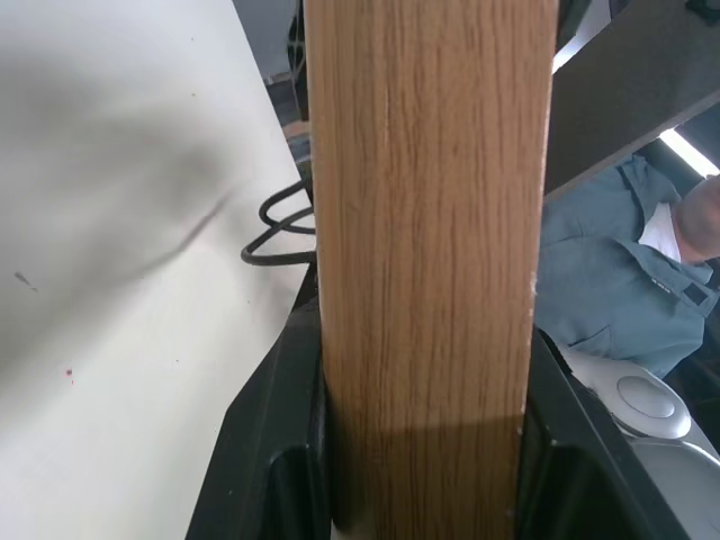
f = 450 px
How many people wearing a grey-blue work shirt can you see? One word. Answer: One
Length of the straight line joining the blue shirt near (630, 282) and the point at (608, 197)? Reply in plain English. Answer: Measured point to point, the blue shirt near (630, 282) and the point at (608, 197) are 18.4 centimeters apart.
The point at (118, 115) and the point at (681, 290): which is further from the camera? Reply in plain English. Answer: Depth comparison of the point at (118, 115) and the point at (681, 290): the farther is the point at (681, 290).
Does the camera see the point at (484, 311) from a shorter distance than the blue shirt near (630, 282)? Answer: Yes.
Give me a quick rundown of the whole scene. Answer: A long wood-grain piece fills the middle of the view, between black gripper jaws at the bottom. To the left is a white surface with a few small marks and a looped dark cable at its edge. On the right, a person in a grey-blue shirt is in the background, with a rounded white device below them and a bright light above.
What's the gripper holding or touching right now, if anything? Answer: A wood-grain block or board
